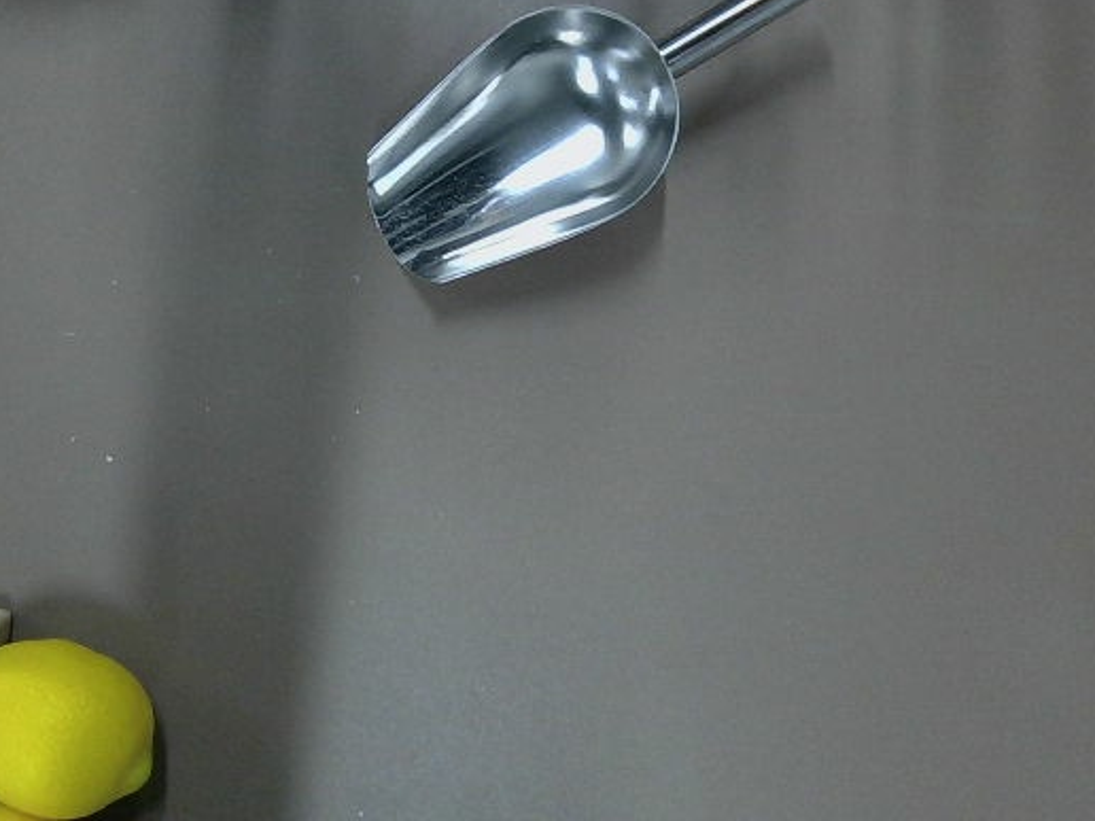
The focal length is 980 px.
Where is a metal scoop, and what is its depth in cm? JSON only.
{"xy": [546, 132], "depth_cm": 43.6}
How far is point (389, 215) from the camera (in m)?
0.45
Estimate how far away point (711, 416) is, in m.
0.45
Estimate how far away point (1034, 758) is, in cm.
43.6
